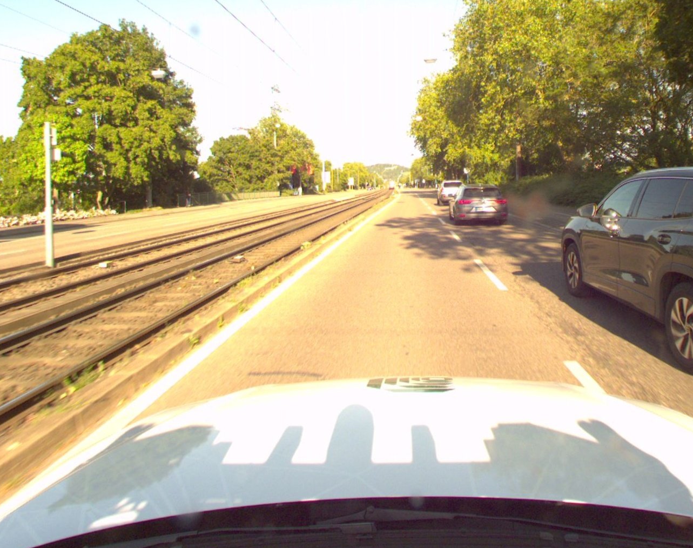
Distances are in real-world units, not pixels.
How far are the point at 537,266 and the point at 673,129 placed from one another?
62.0 feet

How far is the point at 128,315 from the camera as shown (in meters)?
8.21

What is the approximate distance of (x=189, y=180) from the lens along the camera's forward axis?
174ft

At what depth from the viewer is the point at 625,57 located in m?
23.5

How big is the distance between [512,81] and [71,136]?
95.8ft

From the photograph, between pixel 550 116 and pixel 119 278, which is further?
pixel 550 116

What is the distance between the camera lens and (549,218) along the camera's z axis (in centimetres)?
1912

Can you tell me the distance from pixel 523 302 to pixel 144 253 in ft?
39.7

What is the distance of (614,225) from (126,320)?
6535 mm

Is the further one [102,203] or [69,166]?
[102,203]

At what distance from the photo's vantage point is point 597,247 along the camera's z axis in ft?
19.3

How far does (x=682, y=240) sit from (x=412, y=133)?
73.7m

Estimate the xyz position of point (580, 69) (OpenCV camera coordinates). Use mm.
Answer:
(11621, -9860, 23594)

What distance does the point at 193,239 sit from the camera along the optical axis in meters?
18.9

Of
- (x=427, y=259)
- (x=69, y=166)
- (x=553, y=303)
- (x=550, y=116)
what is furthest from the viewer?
(x=69, y=166)

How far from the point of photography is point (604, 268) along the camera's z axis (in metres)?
5.58

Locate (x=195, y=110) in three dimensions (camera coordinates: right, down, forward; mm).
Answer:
(-16391, -17811, 57605)

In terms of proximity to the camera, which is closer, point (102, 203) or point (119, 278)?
point (119, 278)

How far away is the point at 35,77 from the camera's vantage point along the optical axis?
40.2 m

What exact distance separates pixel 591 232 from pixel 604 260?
0.44 metres

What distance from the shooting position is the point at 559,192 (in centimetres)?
2745

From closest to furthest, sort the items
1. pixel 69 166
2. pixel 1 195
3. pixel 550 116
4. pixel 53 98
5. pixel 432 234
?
1. pixel 432 234
2. pixel 550 116
3. pixel 69 166
4. pixel 53 98
5. pixel 1 195

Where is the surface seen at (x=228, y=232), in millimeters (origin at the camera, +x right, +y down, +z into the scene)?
(-4690, -1775, 22061)
